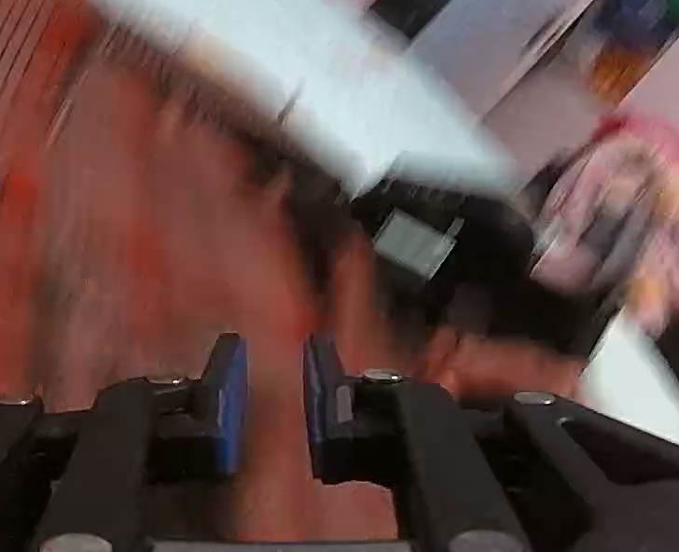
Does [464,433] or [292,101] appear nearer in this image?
[464,433]

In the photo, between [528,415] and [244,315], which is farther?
[244,315]

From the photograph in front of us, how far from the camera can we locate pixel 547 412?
0.303 ft

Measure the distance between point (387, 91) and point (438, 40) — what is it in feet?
7.578

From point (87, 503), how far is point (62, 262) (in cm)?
12.7

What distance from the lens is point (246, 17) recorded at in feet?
1.725

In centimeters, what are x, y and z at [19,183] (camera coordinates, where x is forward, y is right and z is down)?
(18.6, -9.3, -2.5)

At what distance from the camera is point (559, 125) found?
98.93 inches

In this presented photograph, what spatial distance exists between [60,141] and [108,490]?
174 mm

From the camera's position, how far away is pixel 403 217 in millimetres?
354

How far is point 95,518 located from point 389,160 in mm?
476

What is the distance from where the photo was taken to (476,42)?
2.647 m

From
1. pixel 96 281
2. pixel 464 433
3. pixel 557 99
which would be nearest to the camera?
pixel 464 433

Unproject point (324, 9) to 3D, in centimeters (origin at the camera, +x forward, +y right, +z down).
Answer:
(77.1, -1.5, -31.0)

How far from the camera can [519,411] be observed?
93 millimetres

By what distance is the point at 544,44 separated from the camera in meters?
2.413

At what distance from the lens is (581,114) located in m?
2.460

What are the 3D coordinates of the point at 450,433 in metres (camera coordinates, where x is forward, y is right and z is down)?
(0.089, 0.015, 0.021)

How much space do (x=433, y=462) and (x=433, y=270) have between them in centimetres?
27.3

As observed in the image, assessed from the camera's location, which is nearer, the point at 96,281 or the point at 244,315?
the point at 96,281

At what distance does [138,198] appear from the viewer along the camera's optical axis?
23.2 centimetres

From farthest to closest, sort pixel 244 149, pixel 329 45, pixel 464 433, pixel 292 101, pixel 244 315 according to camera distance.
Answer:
pixel 329 45, pixel 292 101, pixel 244 149, pixel 244 315, pixel 464 433

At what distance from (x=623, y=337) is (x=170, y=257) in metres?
0.616
